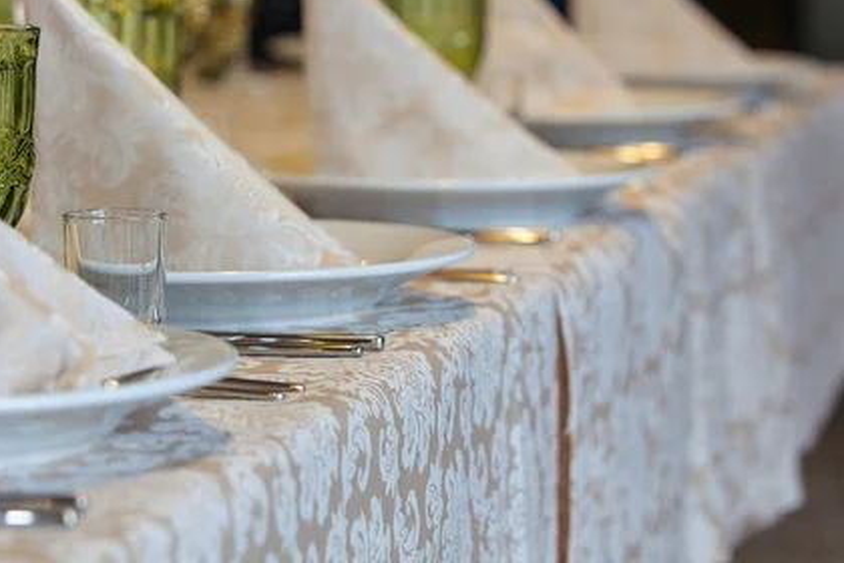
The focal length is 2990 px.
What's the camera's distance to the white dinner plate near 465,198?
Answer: 1.85 meters
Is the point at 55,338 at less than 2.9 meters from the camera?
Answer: Yes
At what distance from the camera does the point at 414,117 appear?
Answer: 1.91 meters
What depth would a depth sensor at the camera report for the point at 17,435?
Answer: 1.26 meters
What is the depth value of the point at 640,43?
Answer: 3.03 meters
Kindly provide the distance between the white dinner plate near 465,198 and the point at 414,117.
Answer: 0.08 meters
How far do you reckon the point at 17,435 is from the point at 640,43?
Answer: 1.85 meters
